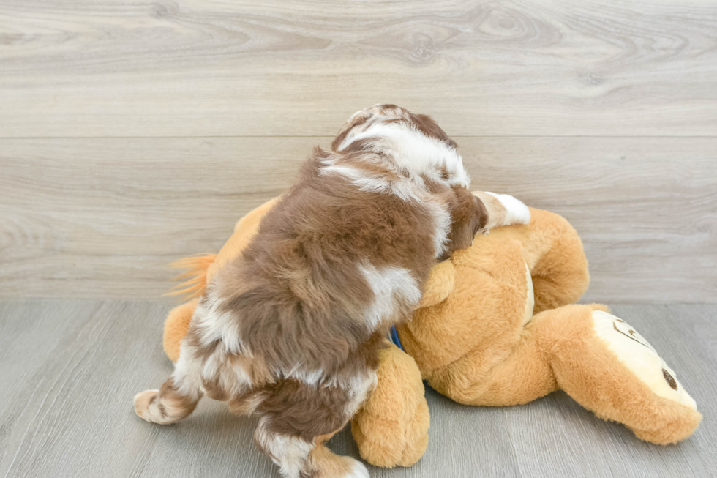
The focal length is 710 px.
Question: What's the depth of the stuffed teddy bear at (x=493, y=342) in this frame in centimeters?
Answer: 71.1 cm

